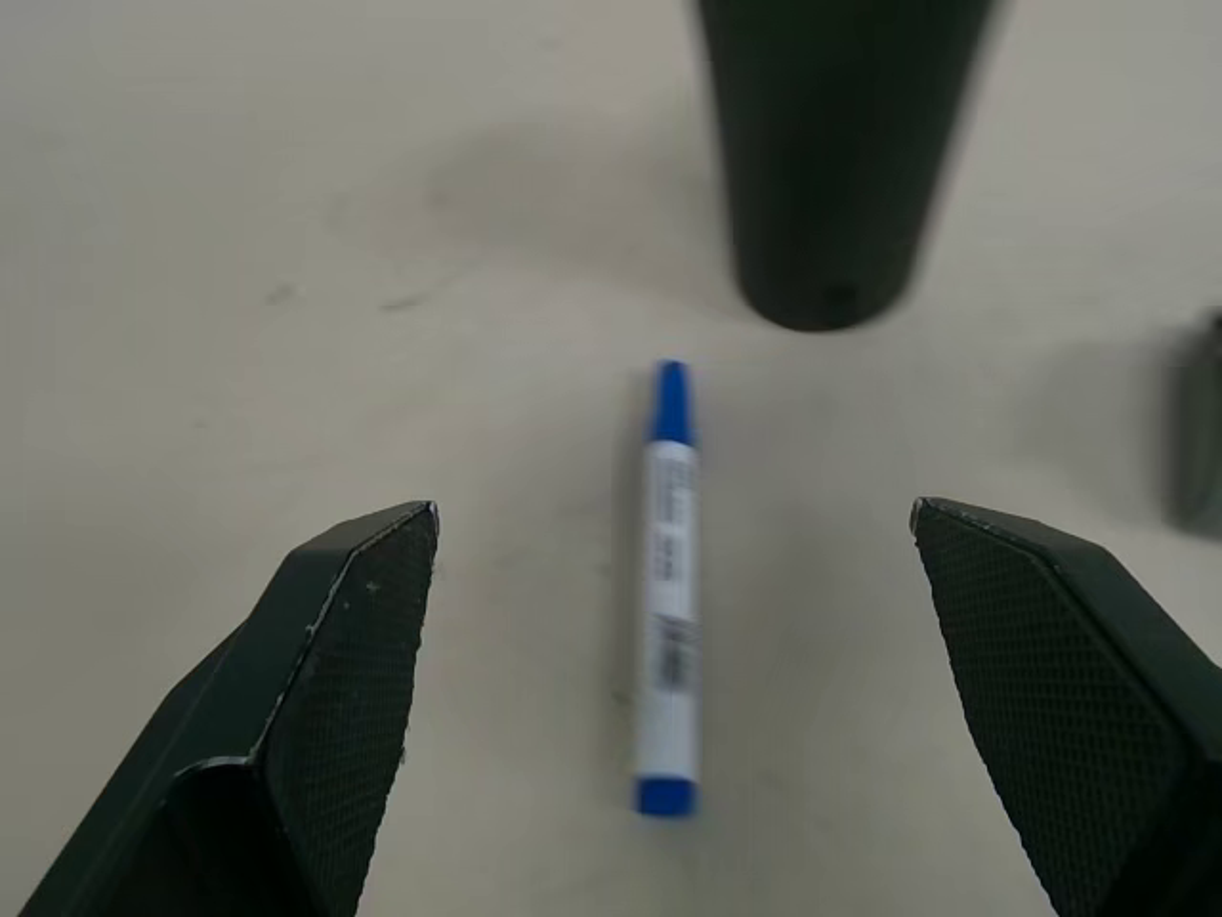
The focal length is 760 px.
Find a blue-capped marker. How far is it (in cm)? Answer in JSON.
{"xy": [669, 696], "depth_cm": 17.2}
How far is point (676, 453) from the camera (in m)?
0.211
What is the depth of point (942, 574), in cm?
9.7
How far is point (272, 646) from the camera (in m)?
0.064
